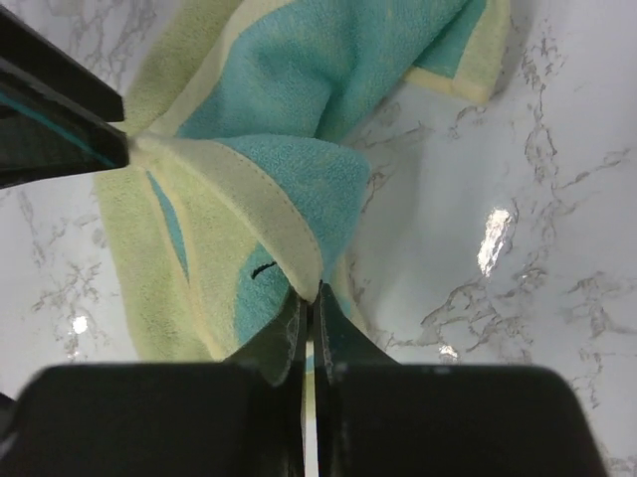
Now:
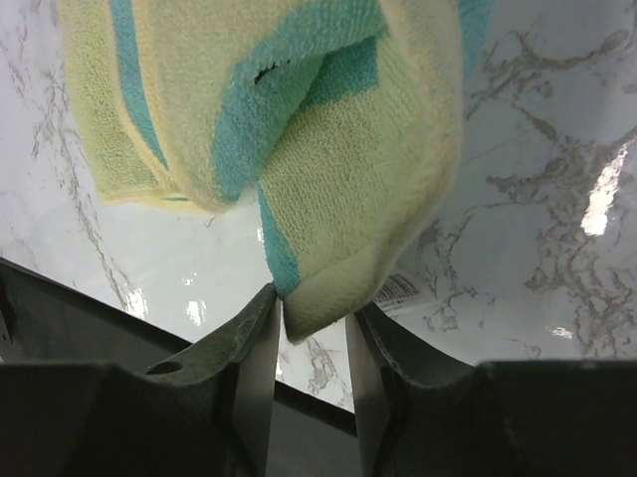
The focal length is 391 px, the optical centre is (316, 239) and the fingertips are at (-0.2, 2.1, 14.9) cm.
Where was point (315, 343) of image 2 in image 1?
out of view
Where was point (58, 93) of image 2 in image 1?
[80, 282]
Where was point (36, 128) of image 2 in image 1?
[45, 293]
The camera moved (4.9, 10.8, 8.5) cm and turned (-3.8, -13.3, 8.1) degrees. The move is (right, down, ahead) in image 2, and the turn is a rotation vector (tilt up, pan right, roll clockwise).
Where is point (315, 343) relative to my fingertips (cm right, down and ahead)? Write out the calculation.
In image 1: out of view, so can't triangulate
Depth: about 17.3 cm
Right of the camera = (x - centre x) * depth / focal length = (315 - 316) * 17.3 / 391 = 0.0 cm
Down from the camera = (y - centre y) * depth / focal length = (343 - 239) * 17.3 / 391 = 4.6 cm
From the fingertips = (right, down, depth) - fingertips = (0.0, 4.6, 17.3) - (-0.2, 2.1, 14.9) = (0.2, 2.5, 2.4) cm
Between the fingers? no
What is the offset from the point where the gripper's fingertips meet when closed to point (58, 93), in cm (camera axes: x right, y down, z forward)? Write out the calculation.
In image 1: (80, 282)
Lens distortion: small
With the camera's turn undone = (80, 282) rotated by (3.8, 13.3, -8.1) degrees = (197, 276)
Shift in y = 276 - 93 = 183 px
Pixels from centre = 276 - 239 = 37 px
Depth = (focal length * move down - pixels from centre * move ahead) / shift = (391 * 10.8 - 37 * 8.5) / 183 = (4222.8 - 314.5) / 183 = 3908.3 / 183 = 21.4 cm
Right of the camera: about -14.4 cm
Down from the camera: about -8.1 cm
From the fingertips = (right, down, depth) - fingertips = (-14.4, -8.1, 21.4) - (-0.2, 2.1, 14.9) = (-14.2, -10.2, 6.5) cm
Between the fingers? no
